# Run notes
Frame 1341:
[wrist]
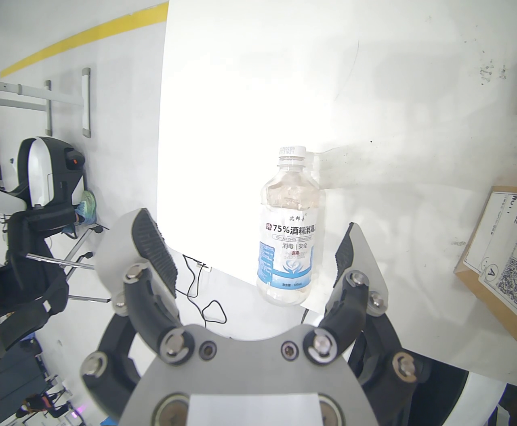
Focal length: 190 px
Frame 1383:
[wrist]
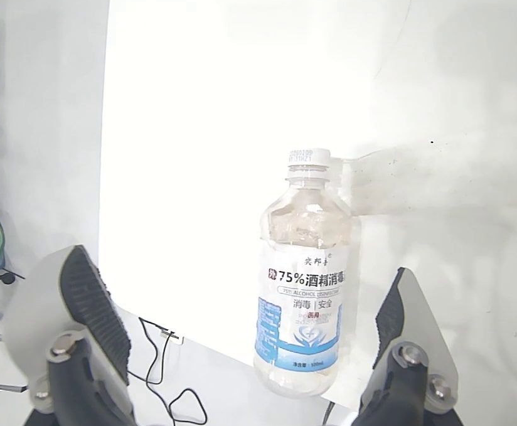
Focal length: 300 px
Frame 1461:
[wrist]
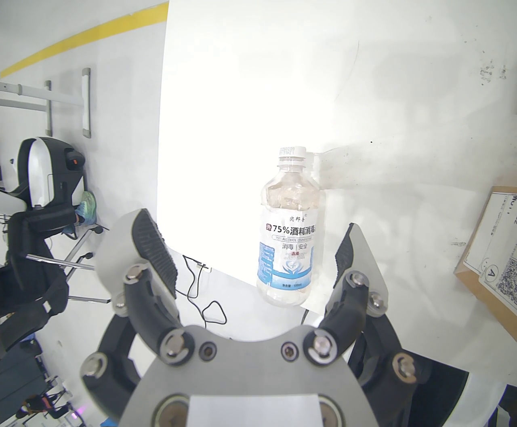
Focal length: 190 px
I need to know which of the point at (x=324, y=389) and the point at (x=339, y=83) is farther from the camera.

The point at (x=339, y=83)

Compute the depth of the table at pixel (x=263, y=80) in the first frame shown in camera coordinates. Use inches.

About 9.4 inches

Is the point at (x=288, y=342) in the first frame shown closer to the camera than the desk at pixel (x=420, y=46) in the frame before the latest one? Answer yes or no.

Yes

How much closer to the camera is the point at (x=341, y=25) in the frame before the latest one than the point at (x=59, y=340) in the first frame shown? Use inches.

92.7 inches

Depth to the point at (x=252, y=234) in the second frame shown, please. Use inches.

About 10.9 inches

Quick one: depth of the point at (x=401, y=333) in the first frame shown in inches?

About 8.8 inches

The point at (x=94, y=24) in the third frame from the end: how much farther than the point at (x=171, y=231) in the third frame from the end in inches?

About 31.4 inches

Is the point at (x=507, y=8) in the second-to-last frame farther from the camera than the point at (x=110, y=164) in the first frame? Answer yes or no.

No

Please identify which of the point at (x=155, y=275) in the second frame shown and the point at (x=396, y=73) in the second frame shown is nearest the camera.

The point at (x=396, y=73) in the second frame shown

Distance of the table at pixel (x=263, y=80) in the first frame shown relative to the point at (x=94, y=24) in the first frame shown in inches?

About 71.5 inches

